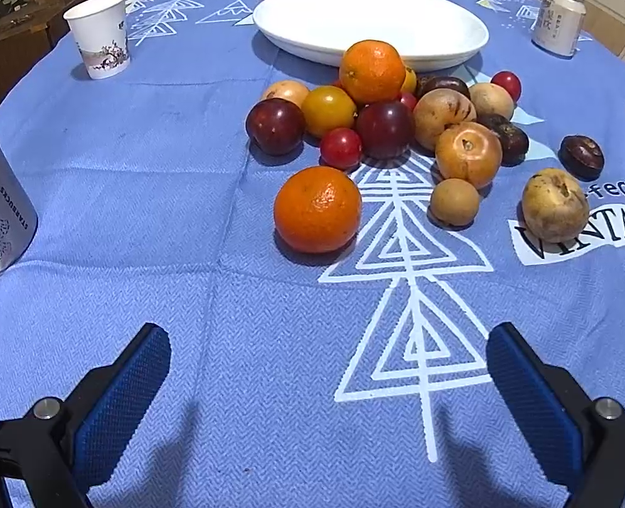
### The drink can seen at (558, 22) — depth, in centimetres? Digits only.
35.6

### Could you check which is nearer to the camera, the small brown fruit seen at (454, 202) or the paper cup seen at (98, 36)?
small brown fruit

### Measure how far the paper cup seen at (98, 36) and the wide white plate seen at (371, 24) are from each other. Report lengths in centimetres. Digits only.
31.3

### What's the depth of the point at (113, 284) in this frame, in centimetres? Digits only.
19.6

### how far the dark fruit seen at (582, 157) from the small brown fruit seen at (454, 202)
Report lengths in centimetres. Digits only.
13.6

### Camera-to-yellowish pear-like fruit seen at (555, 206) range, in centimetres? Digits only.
19.0

